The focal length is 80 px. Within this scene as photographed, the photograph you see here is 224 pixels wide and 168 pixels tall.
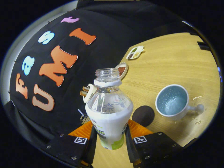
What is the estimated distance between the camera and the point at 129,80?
39.2cm

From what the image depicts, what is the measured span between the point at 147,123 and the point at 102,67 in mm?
601

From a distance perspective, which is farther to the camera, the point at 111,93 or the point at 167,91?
the point at 167,91

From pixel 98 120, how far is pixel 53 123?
89.4 cm

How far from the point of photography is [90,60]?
0.614 m

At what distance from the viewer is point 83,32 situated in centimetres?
52.8

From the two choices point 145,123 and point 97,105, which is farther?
point 145,123

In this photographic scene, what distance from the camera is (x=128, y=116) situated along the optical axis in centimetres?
8.4

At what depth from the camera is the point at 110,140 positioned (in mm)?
94

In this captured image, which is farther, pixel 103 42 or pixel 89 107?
pixel 103 42

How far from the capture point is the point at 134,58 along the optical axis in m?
0.459

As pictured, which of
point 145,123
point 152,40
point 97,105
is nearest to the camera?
point 97,105

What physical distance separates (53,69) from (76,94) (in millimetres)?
333

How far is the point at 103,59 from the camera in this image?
653 mm

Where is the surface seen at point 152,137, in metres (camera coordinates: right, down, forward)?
(0.048, 0.071, 0.059)

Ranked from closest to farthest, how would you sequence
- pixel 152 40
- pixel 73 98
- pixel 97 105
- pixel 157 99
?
pixel 97 105 → pixel 157 99 → pixel 152 40 → pixel 73 98

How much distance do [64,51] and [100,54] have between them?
32.9 cm

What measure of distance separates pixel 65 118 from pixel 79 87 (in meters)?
0.416

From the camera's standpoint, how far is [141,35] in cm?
72.4

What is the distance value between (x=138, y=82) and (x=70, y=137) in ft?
1.085

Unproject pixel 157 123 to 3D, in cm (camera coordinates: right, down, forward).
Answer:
(13.5, 13.2, 16.9)

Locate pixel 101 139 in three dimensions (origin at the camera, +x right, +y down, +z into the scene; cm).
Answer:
(-1.8, 11.5, 10.3)

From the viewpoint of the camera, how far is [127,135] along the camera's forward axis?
0.272ft
